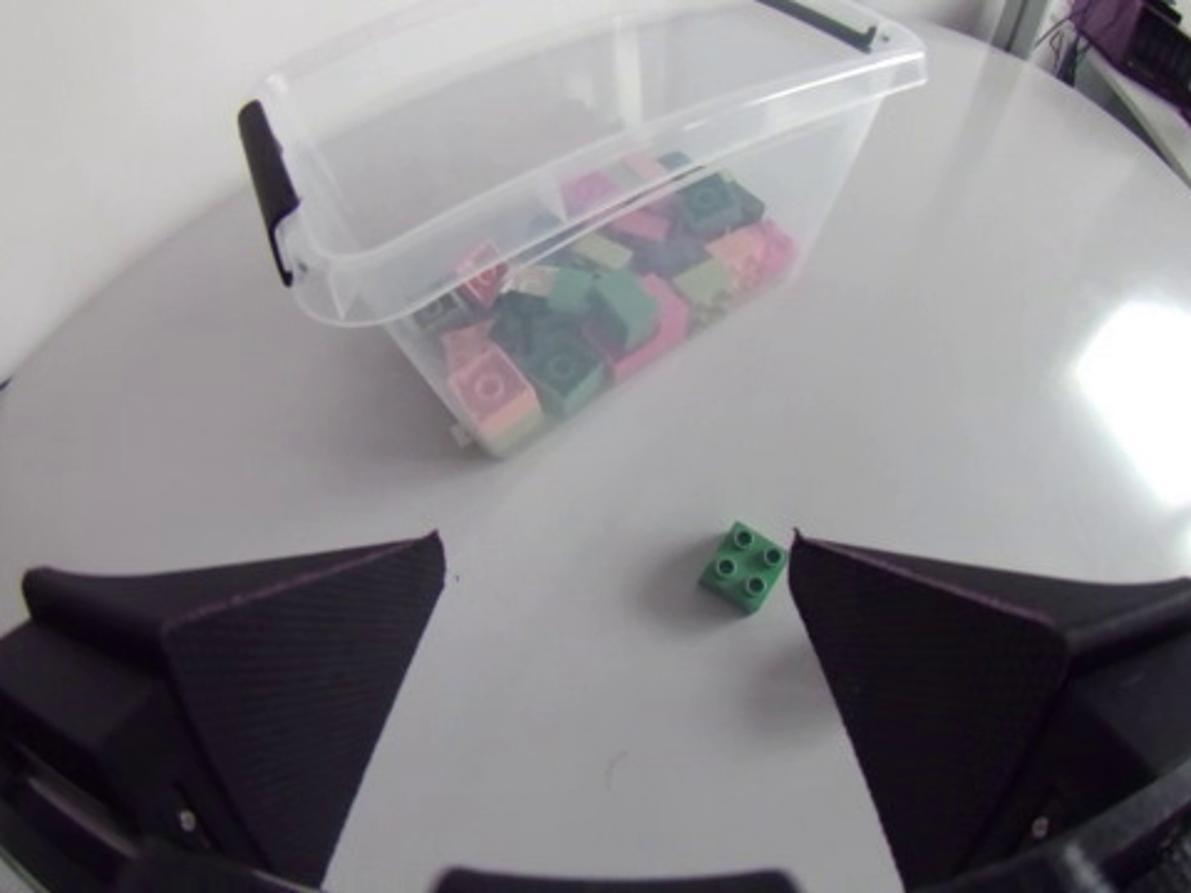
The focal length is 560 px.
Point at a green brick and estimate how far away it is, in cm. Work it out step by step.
Pixel: (743, 569)
Opposite edges: (724, 601), (763, 537)
Size in the image = √((763 - 724)² + (601 - 537)²) = 75 px
Actual size ≈ 3.4 cm
Depth = focal length × actual size / size in the image = 560 × 3.4 / 75 = 25.4 cm
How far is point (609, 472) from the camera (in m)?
0.289
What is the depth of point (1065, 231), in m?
0.385
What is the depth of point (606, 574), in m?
0.263
